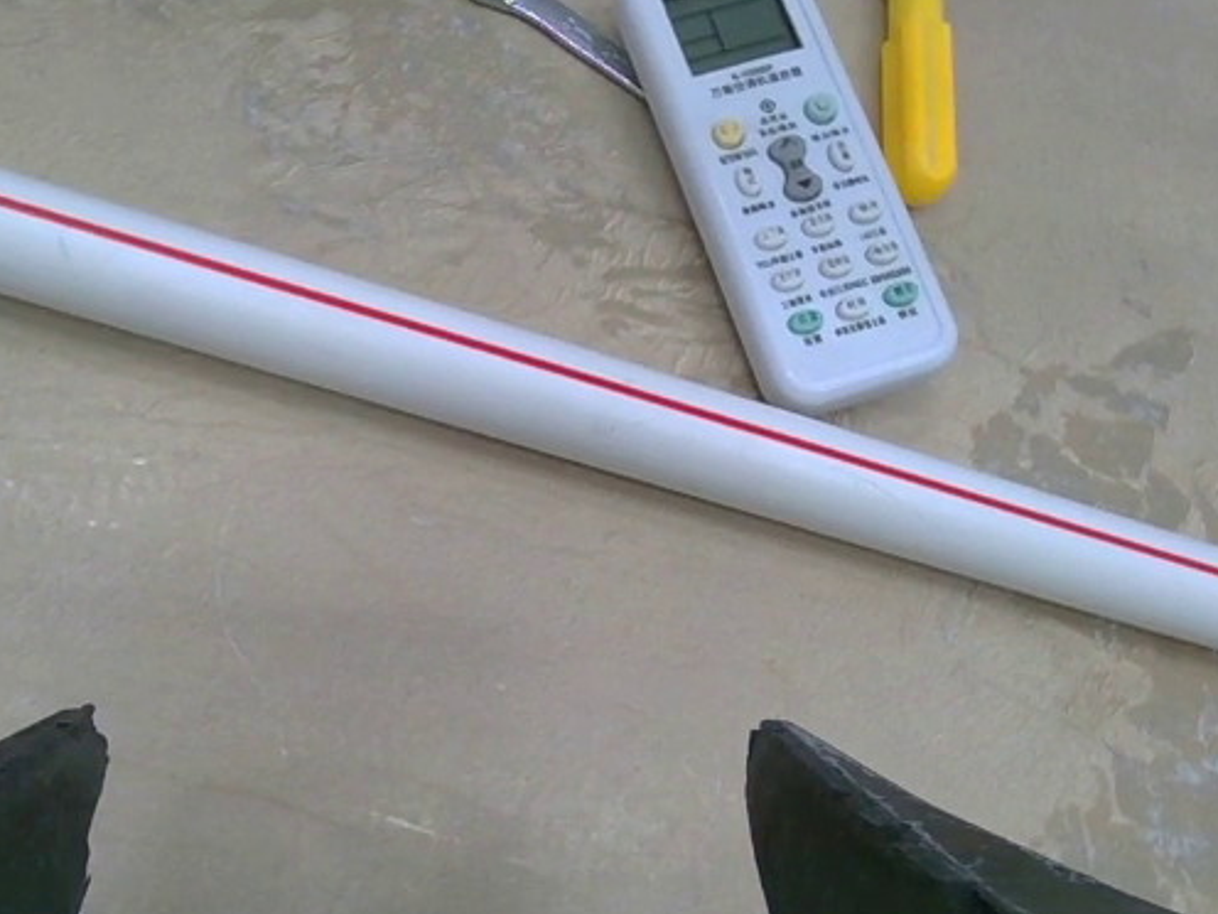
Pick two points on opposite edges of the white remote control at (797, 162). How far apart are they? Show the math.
Real span ≈ 4.9 cm
Opposite edges: (690, 206), (870, 133)
Span in pixels = √((870 - 690)² + (206 - 133)²) = 194 px
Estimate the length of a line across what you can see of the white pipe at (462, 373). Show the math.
Real span ≈ 2.4 cm
Opposite edges: (448, 422), (480, 317)
Span in pixels = √((480 - 448)² + (422 - 317)²) = 110 px
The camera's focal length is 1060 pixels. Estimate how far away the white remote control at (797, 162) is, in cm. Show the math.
Distance = focal length · real span / span in pixels = 1060 · 4.9 / 194 = 26.8 cm
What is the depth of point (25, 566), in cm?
21.5
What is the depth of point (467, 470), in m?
0.243
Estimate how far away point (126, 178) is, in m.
0.247
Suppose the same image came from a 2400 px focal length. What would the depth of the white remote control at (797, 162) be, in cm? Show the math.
Distance = focal length · real span / span in pixels = 2400 · 4.9 / 194 = 60.6 cm
